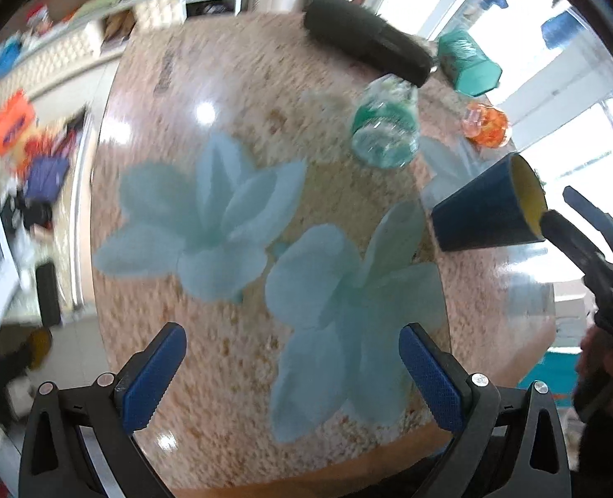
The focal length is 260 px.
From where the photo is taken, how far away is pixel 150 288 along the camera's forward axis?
7.08 inches

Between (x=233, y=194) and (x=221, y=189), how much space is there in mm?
12

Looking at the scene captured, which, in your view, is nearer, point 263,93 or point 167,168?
point 167,168

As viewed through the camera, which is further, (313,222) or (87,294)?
(87,294)

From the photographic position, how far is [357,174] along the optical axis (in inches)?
9.43

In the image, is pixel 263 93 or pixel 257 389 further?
pixel 263 93

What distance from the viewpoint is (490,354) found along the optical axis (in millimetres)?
241

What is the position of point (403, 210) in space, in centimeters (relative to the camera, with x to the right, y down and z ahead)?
(9.9, -3.9, 24.4)

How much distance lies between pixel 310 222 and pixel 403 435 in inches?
9.48

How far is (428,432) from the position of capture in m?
0.206

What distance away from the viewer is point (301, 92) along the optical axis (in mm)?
247

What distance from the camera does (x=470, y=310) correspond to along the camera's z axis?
24.3 centimetres

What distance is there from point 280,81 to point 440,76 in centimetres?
30.0

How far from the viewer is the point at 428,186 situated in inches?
10.19

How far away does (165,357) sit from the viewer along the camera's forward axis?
0.275 feet

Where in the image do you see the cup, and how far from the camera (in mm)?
(484, 213), 171 mm

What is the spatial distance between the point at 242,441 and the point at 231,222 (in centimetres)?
19.4

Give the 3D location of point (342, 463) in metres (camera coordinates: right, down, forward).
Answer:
(0.038, 0.211, 0.183)
